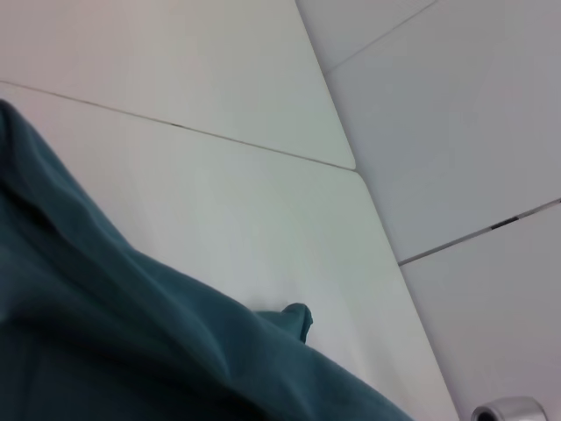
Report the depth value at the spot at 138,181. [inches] The spot at 138,181 has a depth from the camera of 19 inches.
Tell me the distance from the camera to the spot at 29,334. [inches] The picture puts the spot at 29,334 at a depth of 14 inches.
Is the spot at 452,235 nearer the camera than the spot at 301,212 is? no
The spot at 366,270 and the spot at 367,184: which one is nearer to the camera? The spot at 366,270 and the spot at 367,184 differ in depth, and the closer of them is the spot at 366,270.
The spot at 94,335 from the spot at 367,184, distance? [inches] Measured point to point, the spot at 94,335 and the spot at 367,184 are 26 inches apart.
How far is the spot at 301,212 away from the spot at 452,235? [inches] The real-world distance between the spot at 301,212 and the spot at 452,235 is approximately 12 inches.
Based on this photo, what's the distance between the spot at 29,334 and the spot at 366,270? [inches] The spot at 29,334 and the spot at 366,270 sit about 21 inches from each other.
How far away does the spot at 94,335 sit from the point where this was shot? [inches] From the viewpoint of this photo, the spot at 94,335 is 14 inches away.
